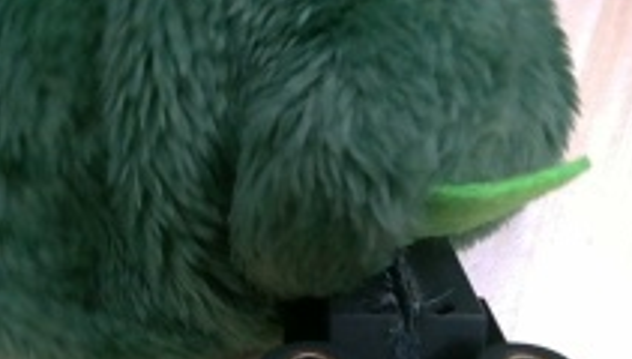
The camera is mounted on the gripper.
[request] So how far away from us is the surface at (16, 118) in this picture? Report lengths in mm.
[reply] about 93 millimetres
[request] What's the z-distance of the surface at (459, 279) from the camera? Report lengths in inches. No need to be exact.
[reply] about 3 inches
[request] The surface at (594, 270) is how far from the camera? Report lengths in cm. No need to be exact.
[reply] about 13 centimetres
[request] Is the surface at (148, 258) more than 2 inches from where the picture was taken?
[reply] yes
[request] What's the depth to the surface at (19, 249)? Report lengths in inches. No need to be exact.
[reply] about 4 inches
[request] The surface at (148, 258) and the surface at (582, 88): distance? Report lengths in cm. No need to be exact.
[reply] about 11 centimetres
